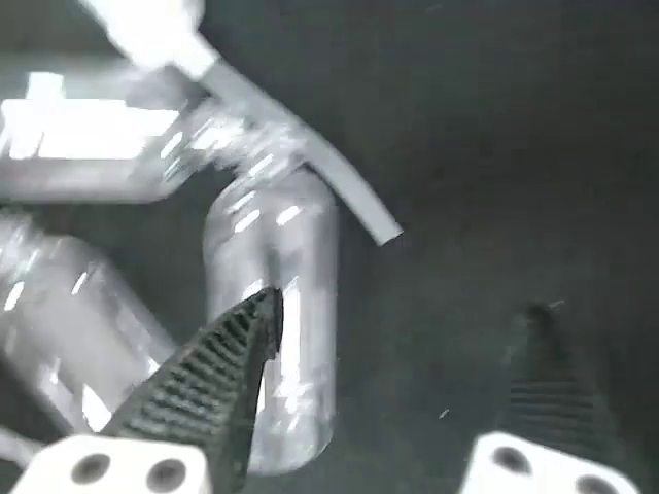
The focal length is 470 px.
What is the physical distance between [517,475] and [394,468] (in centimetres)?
13.5

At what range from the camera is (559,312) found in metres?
0.184

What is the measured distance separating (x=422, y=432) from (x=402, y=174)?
0.106m

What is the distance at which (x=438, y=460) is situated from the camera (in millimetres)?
192

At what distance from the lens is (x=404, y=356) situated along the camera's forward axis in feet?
0.626

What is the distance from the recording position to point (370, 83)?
0.183 m

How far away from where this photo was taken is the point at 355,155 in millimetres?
186

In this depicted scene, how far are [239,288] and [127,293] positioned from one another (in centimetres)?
4.9

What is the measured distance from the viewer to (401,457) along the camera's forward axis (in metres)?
0.193

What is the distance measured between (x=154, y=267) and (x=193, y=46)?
3.50 inches

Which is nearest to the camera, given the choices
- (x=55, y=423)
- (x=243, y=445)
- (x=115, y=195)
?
(x=243, y=445)

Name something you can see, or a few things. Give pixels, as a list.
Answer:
- bottle [283,310]

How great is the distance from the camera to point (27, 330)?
0.198m

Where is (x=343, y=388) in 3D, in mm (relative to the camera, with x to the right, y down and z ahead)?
(8, 61, 193)

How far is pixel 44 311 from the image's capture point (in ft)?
0.647

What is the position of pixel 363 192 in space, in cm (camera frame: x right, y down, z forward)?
(1.6, -1.9, 18.3)

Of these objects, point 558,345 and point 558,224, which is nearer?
point 558,345

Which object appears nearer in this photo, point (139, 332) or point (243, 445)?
point (243, 445)
